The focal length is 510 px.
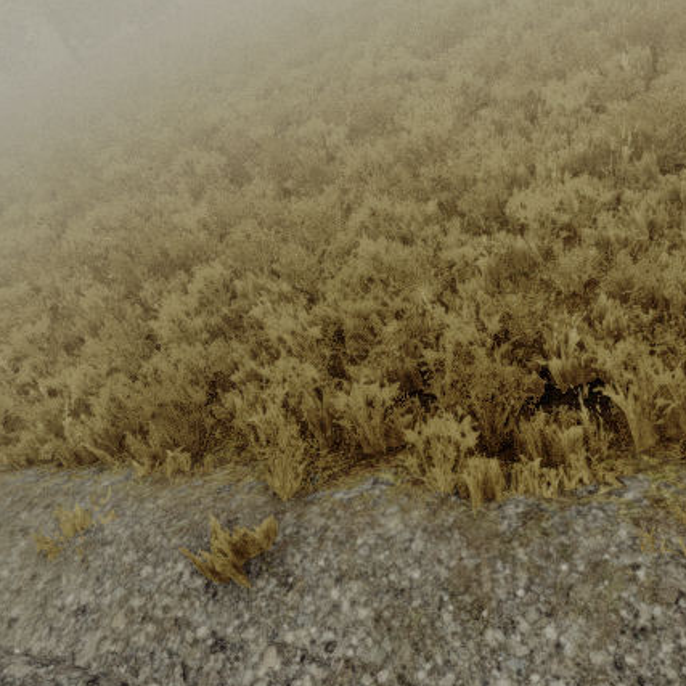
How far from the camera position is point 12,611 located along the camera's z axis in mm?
3291

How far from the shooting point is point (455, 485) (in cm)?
295

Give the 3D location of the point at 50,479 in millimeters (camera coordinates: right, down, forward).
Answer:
(-2315, 1073, 4297)

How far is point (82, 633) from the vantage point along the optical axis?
2982 mm

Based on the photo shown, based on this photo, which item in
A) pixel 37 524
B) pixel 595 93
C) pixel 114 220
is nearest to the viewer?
pixel 37 524

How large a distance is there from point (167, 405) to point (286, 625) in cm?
208

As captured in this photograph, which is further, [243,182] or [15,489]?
[243,182]

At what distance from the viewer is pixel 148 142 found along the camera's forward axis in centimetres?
1132

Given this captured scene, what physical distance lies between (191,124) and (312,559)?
30.6 ft

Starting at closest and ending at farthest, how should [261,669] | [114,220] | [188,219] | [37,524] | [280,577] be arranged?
[261,669] → [280,577] → [37,524] → [188,219] → [114,220]

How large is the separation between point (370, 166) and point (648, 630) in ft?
17.6

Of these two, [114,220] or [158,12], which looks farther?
[158,12]

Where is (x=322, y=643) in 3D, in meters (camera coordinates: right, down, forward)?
(-0.09, 1.37, 2.44)

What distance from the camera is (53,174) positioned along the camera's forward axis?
37.0 feet

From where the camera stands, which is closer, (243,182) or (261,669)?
(261,669)

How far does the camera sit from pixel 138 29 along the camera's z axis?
3387 cm

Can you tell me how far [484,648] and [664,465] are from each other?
139 cm

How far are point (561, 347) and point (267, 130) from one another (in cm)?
682

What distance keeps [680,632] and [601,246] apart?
3.12 meters

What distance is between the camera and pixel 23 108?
2444cm

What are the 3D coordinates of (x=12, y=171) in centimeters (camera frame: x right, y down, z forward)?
(-887, -467, 1416)

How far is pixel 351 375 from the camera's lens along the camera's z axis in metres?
3.82

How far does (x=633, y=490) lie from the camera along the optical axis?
2543 mm
